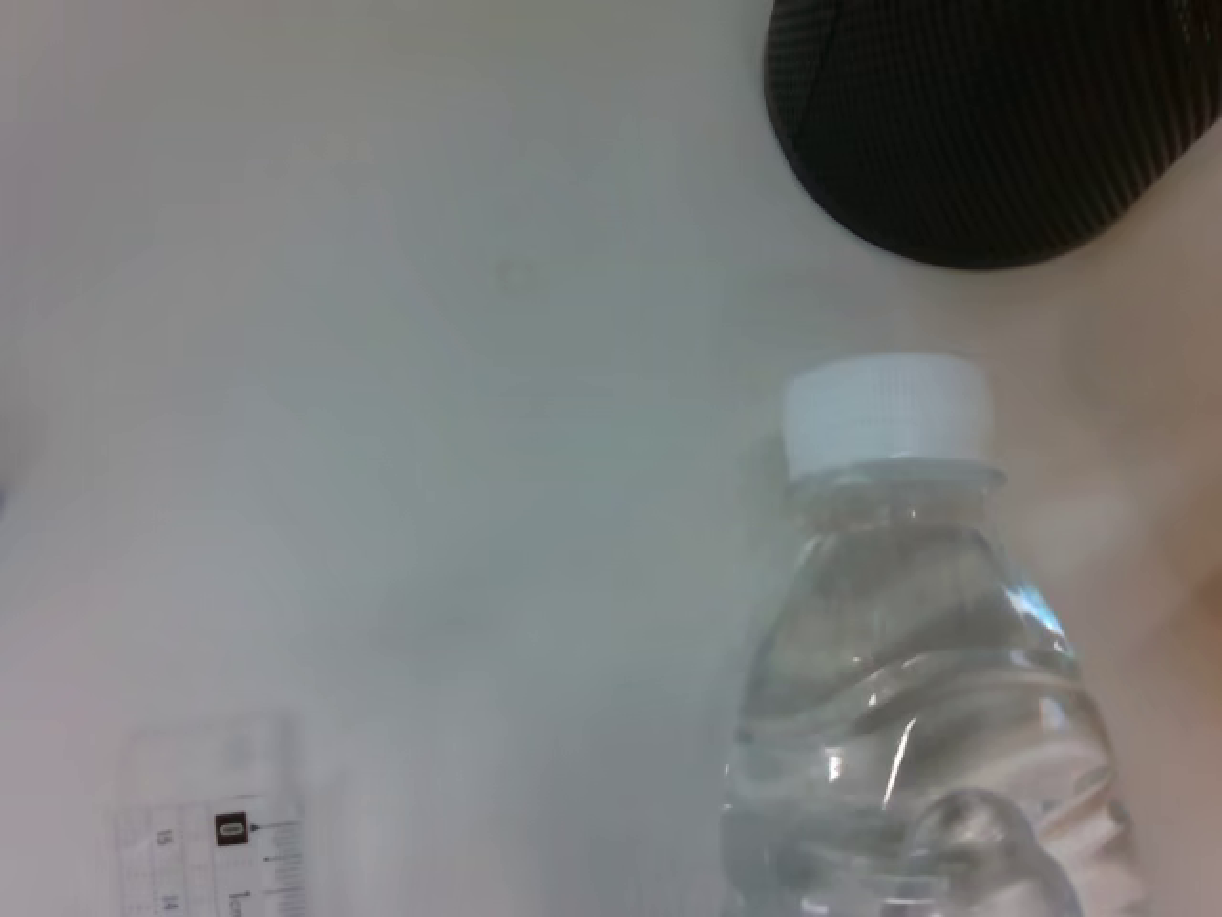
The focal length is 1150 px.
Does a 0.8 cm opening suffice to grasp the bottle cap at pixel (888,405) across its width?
No
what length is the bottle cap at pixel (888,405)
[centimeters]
3.7 cm
